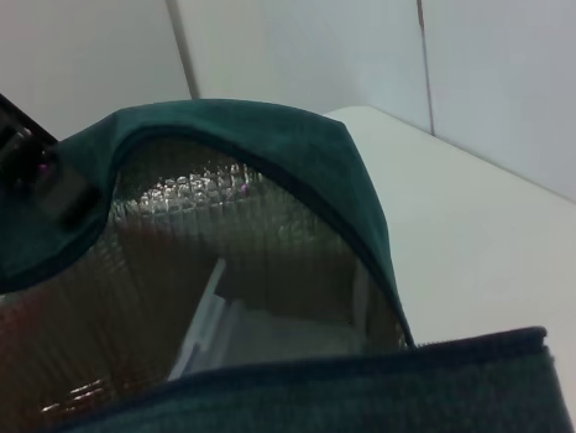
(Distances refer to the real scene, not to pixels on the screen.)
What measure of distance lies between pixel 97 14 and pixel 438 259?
1016 millimetres

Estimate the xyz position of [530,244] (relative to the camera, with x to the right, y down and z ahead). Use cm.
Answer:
(17.7, 2.0, 55.0)

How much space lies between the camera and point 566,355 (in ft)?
1.468

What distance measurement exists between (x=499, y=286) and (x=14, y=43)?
110.5 cm

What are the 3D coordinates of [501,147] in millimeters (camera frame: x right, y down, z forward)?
(178, -57, 629)

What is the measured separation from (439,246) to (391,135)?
0.728 ft

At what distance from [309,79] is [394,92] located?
0.209 meters

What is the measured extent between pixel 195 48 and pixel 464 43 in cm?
82.1

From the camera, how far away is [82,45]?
1383mm

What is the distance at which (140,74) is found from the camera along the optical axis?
143.6 centimetres

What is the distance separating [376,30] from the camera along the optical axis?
752 millimetres

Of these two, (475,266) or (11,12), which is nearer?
(475,266)

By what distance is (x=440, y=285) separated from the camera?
0.529 metres

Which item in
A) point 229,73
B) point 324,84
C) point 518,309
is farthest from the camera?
point 229,73

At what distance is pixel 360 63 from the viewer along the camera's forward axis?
0.817 m

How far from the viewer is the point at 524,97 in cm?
57.5

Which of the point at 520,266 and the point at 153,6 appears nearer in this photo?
the point at 520,266

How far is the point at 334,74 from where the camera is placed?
0.888 m

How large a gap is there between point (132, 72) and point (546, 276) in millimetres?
1077

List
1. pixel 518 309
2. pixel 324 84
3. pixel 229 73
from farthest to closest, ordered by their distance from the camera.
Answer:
pixel 229 73, pixel 324 84, pixel 518 309

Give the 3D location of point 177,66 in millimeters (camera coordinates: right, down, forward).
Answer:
(-215, -292, 1451)

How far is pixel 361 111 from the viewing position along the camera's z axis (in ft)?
2.744
